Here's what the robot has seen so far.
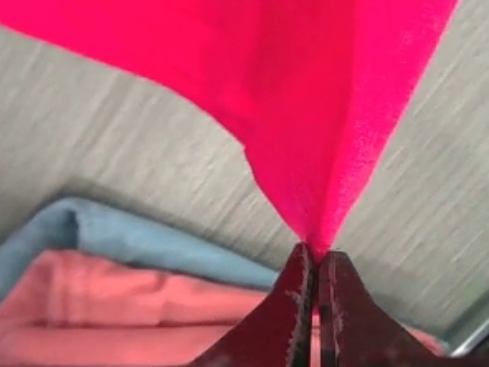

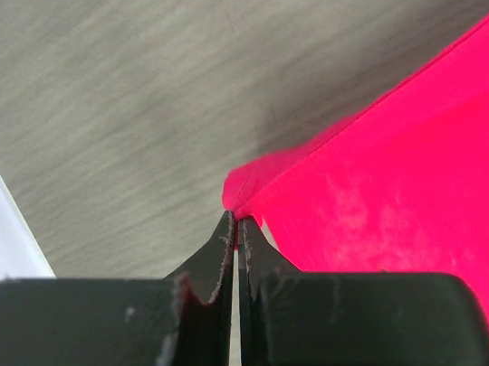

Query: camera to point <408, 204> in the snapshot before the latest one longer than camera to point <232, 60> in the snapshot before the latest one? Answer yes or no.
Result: Yes
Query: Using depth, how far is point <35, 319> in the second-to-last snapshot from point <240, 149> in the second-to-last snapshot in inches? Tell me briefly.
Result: Somewhere around 3.9 in.
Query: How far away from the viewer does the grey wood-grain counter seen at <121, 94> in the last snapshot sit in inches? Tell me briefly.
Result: The grey wood-grain counter seen at <121, 94> in the last snapshot sits about 11.2 in away.
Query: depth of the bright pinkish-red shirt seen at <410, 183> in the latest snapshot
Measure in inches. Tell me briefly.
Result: It's roughly 8.5 in from the lens.
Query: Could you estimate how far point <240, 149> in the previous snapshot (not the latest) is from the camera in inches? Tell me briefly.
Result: Somewhere near 10.3 in.
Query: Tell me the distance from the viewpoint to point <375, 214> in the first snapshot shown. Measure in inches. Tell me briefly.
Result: 11.7 in.
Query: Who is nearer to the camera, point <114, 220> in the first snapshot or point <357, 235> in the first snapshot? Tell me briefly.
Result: Point <114, 220> in the first snapshot.
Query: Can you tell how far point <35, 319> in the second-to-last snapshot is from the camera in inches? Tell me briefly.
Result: About 9.8 in.
